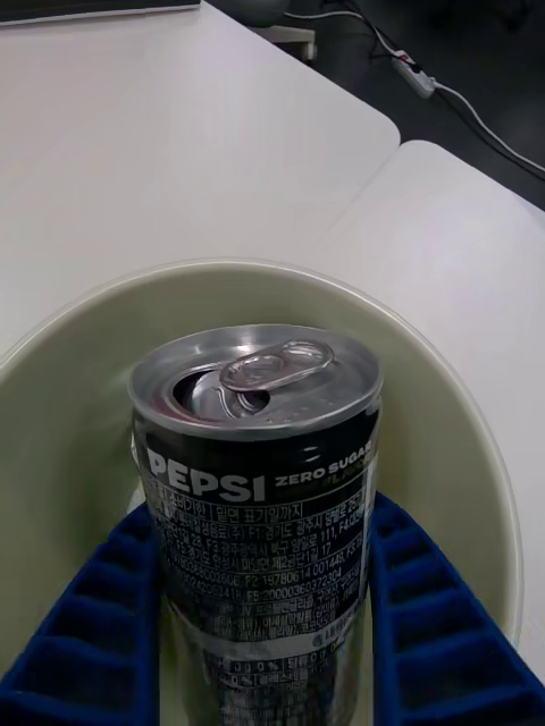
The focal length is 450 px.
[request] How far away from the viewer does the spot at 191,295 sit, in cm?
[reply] 20.9cm.
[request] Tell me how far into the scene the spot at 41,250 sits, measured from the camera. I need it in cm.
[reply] 44.6cm.
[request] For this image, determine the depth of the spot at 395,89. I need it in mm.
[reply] 1937mm.
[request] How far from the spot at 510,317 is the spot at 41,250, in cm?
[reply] 49.3cm.
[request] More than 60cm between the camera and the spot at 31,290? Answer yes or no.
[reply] No.
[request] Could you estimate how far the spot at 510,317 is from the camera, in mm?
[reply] 477mm.
